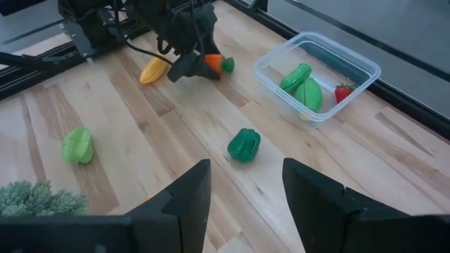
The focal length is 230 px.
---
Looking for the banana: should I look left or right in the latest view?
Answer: Left
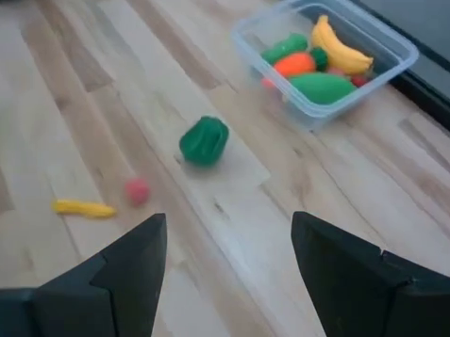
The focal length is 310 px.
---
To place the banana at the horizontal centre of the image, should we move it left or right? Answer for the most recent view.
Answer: Left
